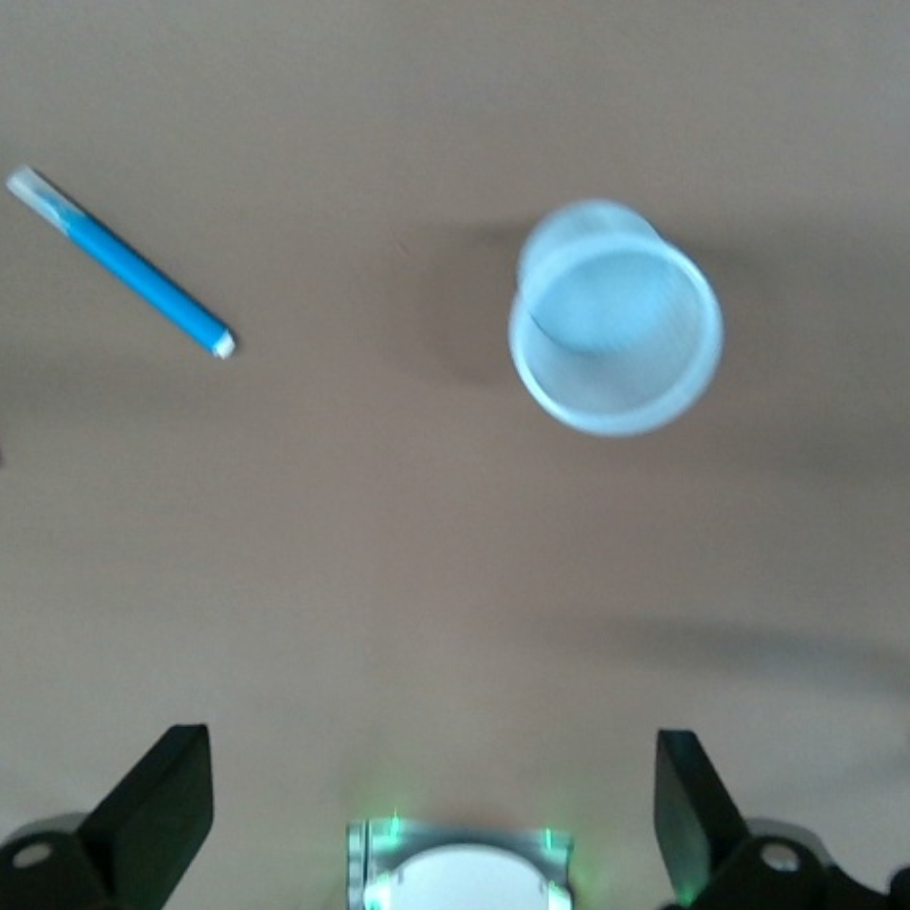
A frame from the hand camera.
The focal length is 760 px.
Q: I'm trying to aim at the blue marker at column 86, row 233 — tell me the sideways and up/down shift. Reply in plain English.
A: You point straight at the blue marker at column 86, row 233 after moving 202 mm left and 158 mm up.
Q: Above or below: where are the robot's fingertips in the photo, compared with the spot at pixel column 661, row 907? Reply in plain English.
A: In the photo, the robot's fingertips are above the spot at pixel column 661, row 907.
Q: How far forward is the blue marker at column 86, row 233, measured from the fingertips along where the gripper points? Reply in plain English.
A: The fingertips would come level with the blue marker at column 86, row 233 after a forward move of 255 mm.
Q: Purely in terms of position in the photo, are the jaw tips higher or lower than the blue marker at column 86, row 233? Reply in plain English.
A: In the photo, the jaw tips appear lower than the blue marker at column 86, row 233.
